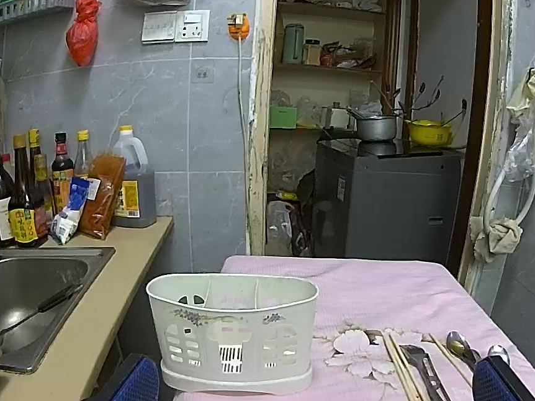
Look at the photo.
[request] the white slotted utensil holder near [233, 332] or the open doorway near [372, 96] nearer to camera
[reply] The white slotted utensil holder.
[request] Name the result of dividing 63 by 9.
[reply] It is seven.
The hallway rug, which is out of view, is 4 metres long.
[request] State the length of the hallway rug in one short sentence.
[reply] The hallway rug is 4 metres long.
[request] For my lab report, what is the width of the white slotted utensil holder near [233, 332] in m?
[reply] 0.174 metres.
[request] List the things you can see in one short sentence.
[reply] I can see a utensil holder, spoons, chopsticks, a pink cloth, a sink, bottles, a red bag, wall switches, shelves, a pot, a yellow bowl and a dark grey appliance.
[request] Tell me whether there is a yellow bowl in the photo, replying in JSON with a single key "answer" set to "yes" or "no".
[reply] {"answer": "yes"}
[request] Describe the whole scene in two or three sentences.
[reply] A kitchen with grey tiled walls has a metal sink and a counter lined with bottles on the left. In front, a white slotted utensil holder stands on a pink floral cloth, with spoons, chopsticks and other utensils lying to its right. Behind it, an open doorway shows shelves and a dark grey appliance with a pot and a yellow bowl on top.
